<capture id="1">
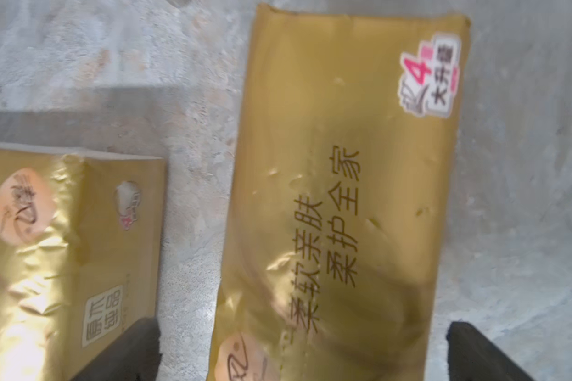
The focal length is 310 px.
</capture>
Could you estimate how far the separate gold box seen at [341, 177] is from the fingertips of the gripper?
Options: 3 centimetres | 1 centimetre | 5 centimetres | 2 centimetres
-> 5 centimetres
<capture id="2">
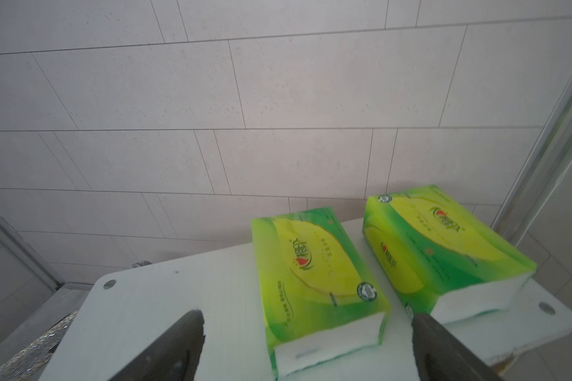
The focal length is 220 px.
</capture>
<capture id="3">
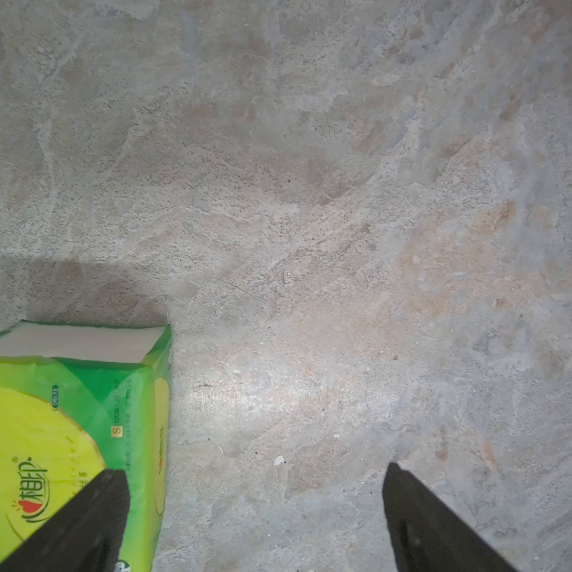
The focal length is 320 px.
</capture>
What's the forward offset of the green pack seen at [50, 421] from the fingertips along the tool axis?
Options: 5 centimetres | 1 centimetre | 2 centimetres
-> 5 centimetres
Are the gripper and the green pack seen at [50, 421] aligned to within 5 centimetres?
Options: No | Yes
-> No
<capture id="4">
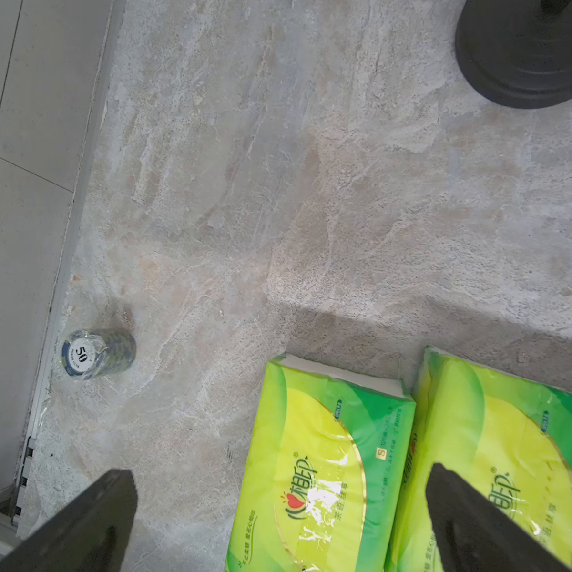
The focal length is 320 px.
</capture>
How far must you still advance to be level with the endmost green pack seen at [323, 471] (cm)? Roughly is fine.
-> 6 centimetres
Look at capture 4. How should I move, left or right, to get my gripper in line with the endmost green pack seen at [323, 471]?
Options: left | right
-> right
